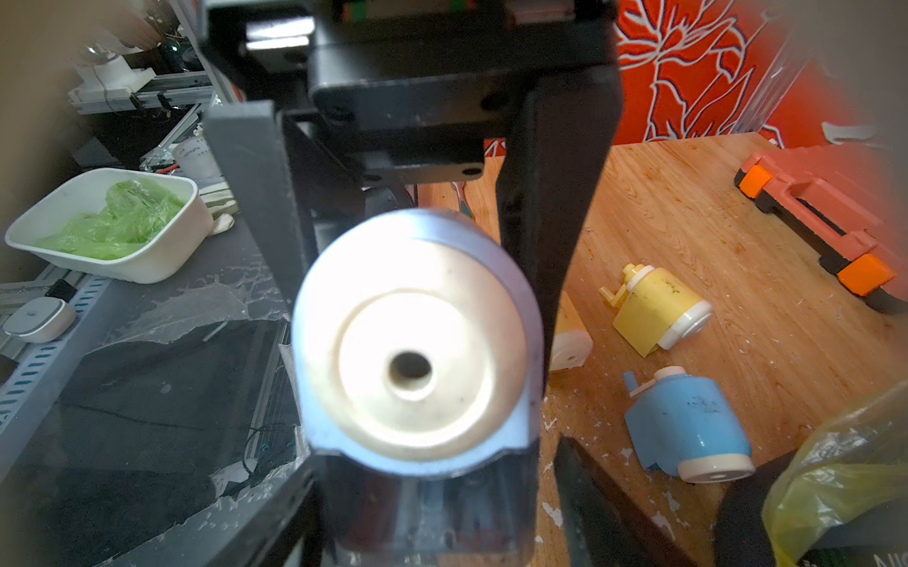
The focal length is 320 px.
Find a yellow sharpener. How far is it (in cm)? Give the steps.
Pixel: (663, 312)
Edges: (621, 334), (681, 281)
Size in pixels = √((681 - 621)² + (334 - 281)²) = 80 px
True size ≈ 8.4 cm
Distance from the camera = focal length × true size / size in pixels = 320 × 8.4 / 80 = 33.6 cm
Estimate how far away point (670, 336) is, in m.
0.321
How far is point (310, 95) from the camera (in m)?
0.073
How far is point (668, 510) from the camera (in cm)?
27.9
